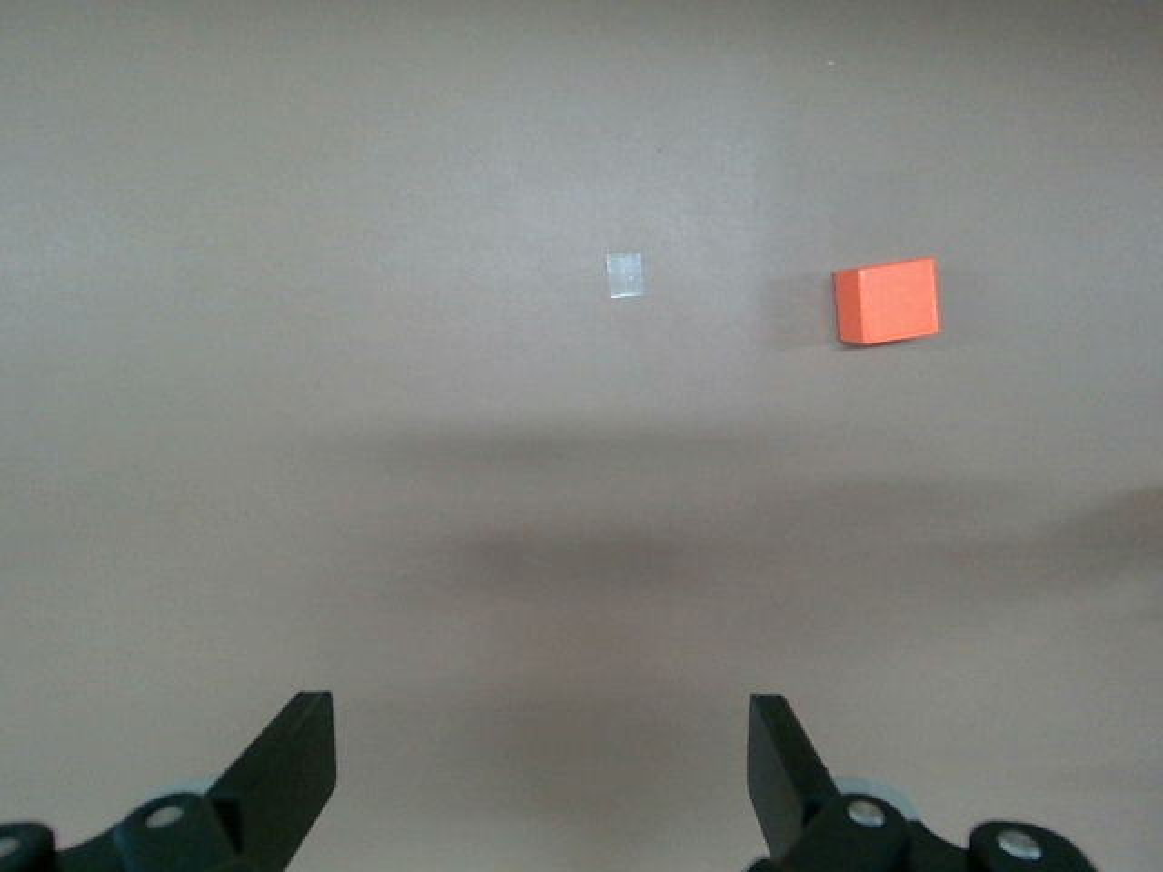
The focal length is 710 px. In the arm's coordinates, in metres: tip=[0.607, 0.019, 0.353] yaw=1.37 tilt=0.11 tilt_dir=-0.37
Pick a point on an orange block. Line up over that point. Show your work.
Orange block: at (885, 300)
Going straight down, the gripper lands at: (582, 431)
Error right in the image ≈ 0.201 m
Error up in the image ≈ 0.090 m
Image right, in the arm's axes = (cos(yaw), sin(yaw)) = (cos(1.37), sin(1.37)) = (0.199, 0.980)
Image up, in the arm's axes = (-sin(yaw), cos(yaw)) = (-0.980, 0.199)
Move = error right × image right + error up × image up = 0.201 × (0.199, 0.980) + 0.090 × (-0.980, 0.199) = (-0.048, 0.215) m
Goal = tip + move = (0.607, 0.019) + (-0.048, 0.215) = (0.559, 0.234) m
Distance to move = √((-0.048)² + 0.215²) = 0.220 m
Lined up already (within 0.02 m)? 0.220 ≥ 0.02, so no
